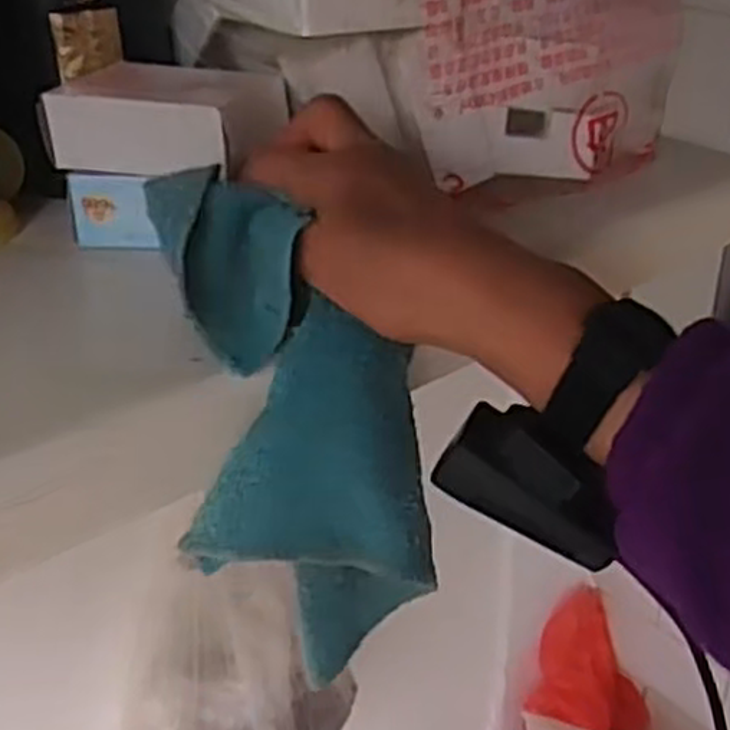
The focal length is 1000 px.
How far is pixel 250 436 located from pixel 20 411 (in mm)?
155

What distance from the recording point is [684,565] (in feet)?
1.023

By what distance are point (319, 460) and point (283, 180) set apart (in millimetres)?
113

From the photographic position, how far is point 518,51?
1.602ft

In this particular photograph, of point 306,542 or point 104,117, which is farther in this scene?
point 104,117

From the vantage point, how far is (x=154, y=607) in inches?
30.33

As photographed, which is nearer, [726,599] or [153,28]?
[726,599]

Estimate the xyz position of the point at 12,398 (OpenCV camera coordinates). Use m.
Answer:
(-0.162, 0.015, 0.477)

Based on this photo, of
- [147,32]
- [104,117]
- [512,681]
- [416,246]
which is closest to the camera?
[416,246]

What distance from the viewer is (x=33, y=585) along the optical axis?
1.041 metres

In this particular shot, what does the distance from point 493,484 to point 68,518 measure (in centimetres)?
14.9

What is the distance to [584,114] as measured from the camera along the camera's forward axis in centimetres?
51.0

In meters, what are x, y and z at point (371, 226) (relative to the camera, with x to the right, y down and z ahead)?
(0.002, -0.051, 0.365)

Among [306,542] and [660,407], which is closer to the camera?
[660,407]

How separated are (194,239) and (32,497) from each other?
0.110 metres

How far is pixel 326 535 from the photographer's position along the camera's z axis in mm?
381

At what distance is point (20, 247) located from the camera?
0.497 m

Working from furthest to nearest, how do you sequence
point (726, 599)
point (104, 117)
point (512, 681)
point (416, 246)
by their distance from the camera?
point (512, 681)
point (104, 117)
point (416, 246)
point (726, 599)

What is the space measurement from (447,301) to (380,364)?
46mm

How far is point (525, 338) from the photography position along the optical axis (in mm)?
342

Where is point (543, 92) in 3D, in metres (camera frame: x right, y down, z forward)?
(0.091, -0.139, 0.501)

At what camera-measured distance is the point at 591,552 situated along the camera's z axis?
13.76 inches

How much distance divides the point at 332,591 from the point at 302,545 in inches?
1.69
